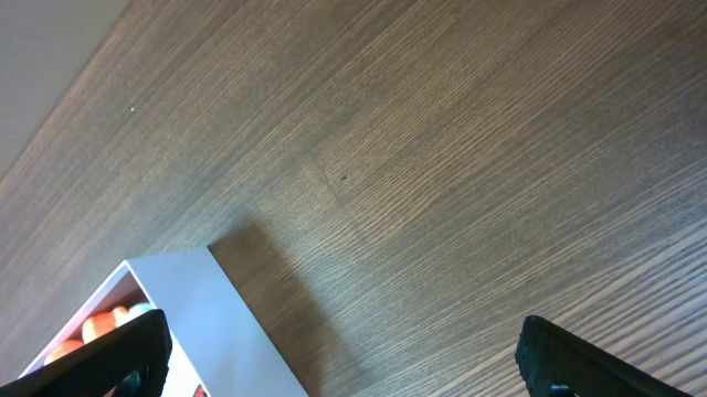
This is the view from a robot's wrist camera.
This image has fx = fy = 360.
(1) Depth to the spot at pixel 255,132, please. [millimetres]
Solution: Roughly 348 mm.
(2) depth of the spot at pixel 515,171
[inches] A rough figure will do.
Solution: Maybe 11 in.
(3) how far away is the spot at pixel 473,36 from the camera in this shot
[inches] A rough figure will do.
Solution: Close to 11 in.
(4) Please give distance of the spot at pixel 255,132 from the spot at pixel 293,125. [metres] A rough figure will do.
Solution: I get 0.04 m.
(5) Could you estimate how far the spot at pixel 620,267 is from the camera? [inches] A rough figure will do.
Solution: About 10 in from the camera.
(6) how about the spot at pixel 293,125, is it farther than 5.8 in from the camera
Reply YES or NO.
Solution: YES.
